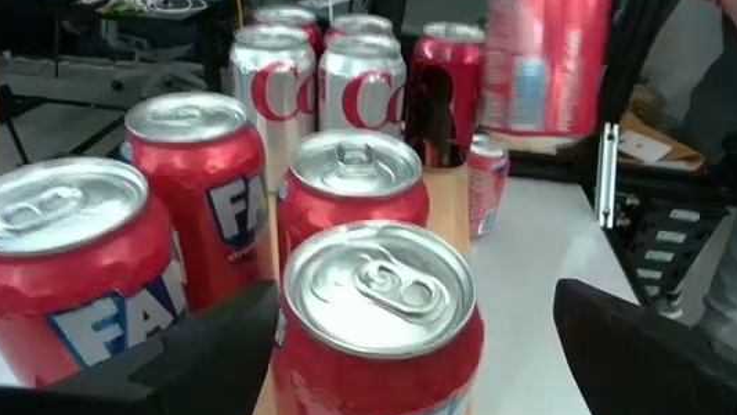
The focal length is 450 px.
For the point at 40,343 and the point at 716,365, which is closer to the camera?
the point at 716,365

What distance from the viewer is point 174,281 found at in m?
0.164

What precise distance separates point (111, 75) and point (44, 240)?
4.099 metres

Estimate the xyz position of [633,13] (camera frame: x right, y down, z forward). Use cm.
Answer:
(35.9, -26.2, 60.3)

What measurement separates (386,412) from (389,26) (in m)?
0.340

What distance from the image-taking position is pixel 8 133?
2603mm

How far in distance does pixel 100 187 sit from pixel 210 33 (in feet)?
8.287

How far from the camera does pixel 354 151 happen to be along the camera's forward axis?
19.0cm

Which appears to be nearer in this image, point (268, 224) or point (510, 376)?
point (268, 224)

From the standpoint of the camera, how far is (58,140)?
264.7 centimetres

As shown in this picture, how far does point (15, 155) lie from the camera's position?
95.11 inches

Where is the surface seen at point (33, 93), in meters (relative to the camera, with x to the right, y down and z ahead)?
(-2.382, -0.811, 3.196)

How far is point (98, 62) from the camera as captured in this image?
12.026 ft

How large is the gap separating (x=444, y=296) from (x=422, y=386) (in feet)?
0.080

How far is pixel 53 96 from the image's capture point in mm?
3177

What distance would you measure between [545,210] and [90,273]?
0.635 meters

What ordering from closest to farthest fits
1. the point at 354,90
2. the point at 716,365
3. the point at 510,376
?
the point at 716,365
the point at 354,90
the point at 510,376

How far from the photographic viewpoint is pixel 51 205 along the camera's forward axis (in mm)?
144

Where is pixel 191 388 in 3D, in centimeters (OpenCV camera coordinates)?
(-2.7, 2.8, 6.8)

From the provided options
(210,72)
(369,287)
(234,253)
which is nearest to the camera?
(369,287)

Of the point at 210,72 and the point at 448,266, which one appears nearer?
the point at 448,266

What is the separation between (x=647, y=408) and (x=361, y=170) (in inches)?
4.97

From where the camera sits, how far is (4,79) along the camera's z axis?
3363mm
